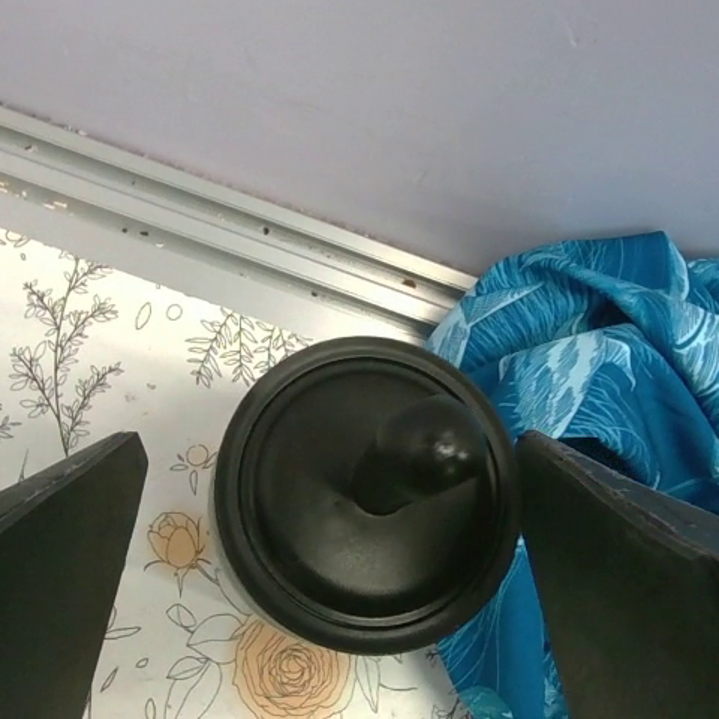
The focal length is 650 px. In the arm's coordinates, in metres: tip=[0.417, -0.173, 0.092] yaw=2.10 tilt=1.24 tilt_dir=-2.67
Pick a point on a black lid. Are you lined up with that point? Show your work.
Black lid: pixel (367, 508)
Spot straight below the gripper: (324, 446)
Gap right in the picture ≈ 0.004 m
Gap up in the picture ≈ -0.019 m
Picture right, in the arm's axes = (cos(yaw), sin(yaw)) = (cos(2.10), sin(2.10)) = (-0.505, 0.863)
Picture up, in the arm's axes = (-sin(yaw), cos(yaw)) = (-0.863, -0.505)
Move = gap right · picture right + gap up · picture up = 0.004 · (-0.505, 0.863) + (-0.019) · (-0.863, -0.505) = (0.014, 0.013) m
Goal = tip + move = (0.417, -0.173) + (0.014, 0.013) = (0.431, -0.160) m
Length of the move = √(0.014² + 0.013²) = 0.019 m
Lined up (within 0.02 m)? 0.019 < 0.02, so yes
